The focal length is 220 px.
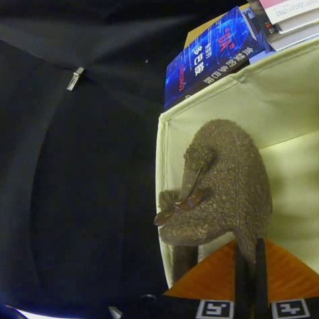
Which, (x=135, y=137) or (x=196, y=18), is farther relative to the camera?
(x=135, y=137)

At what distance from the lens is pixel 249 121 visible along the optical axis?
0.231m

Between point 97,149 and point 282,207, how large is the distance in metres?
0.742

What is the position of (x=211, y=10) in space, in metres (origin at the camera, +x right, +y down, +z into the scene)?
(0.109, -0.580, 0.580)

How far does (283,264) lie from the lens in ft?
0.298

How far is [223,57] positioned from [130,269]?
86.1 cm

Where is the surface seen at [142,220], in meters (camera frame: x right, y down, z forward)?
(-0.084, 0.275, 0.864)

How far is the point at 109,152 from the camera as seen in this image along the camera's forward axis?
2.883 ft

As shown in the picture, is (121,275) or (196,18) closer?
(196,18)

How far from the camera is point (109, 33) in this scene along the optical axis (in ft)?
2.401

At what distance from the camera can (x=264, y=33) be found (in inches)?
11.28

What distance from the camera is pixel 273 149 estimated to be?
0.287m

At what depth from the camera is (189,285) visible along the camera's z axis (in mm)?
90

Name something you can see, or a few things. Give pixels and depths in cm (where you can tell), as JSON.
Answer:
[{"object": "glossy dark blue book", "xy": [211, 57], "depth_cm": 38.0}, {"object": "brown fuzzy slipper-like shoe", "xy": [219, 184]}]

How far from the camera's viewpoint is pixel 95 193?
2.684 ft

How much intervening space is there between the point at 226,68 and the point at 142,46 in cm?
58.4

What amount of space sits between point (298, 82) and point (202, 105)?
9.5cm
